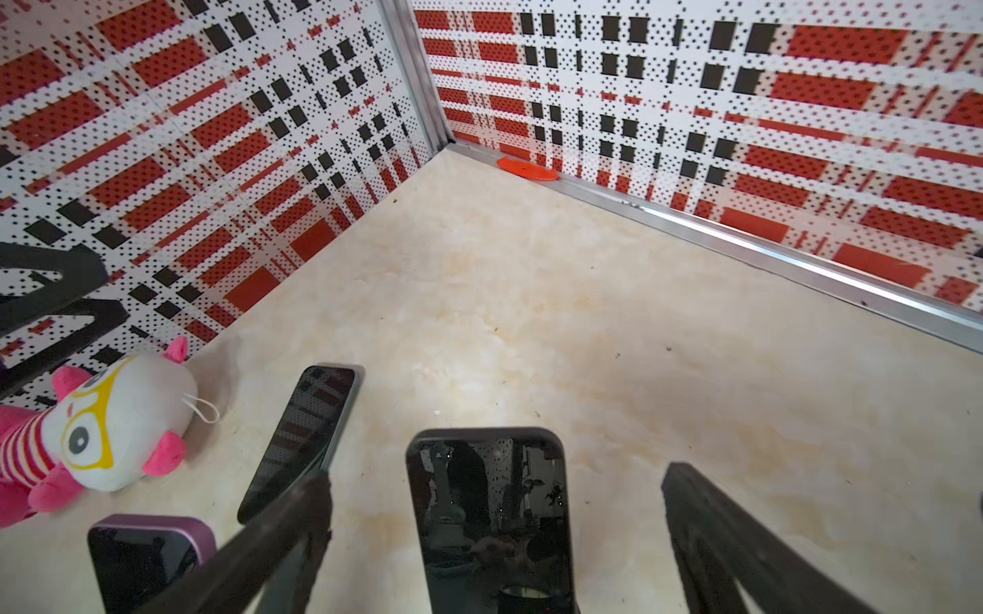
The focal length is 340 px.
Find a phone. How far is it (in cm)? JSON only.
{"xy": [486, 476], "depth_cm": 15.0}
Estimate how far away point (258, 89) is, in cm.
44.4
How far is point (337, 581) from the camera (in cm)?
27.9
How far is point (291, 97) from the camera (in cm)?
47.5
